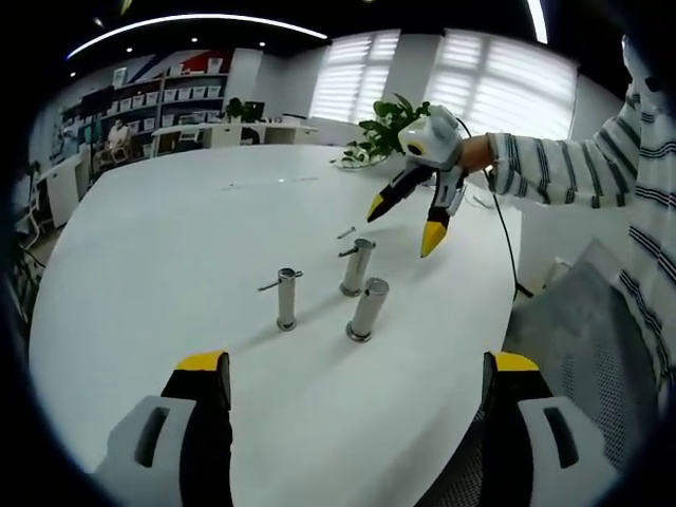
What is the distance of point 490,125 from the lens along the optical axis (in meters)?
1.709

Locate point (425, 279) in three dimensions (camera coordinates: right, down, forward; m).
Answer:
(0.106, 0.031, 0.314)

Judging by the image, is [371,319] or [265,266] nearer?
[371,319]

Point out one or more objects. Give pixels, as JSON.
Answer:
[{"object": "striped sleeve", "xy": [559, 168]}]

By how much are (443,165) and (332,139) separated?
3.598 metres

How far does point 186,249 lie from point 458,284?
40.4cm

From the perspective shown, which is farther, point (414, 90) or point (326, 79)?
point (326, 79)

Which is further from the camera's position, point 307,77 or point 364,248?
point 307,77

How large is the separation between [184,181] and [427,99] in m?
2.710

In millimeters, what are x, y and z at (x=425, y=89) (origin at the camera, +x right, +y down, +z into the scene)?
(881, -2044, 2040)

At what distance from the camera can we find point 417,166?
1.010 feet

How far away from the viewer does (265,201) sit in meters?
0.411

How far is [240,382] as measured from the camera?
0.139 metres

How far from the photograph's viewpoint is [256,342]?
0.174 metres

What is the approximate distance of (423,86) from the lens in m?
2.040

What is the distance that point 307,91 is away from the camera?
3.429 metres

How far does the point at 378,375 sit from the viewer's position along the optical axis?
0.176m

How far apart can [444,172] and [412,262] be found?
0.147m
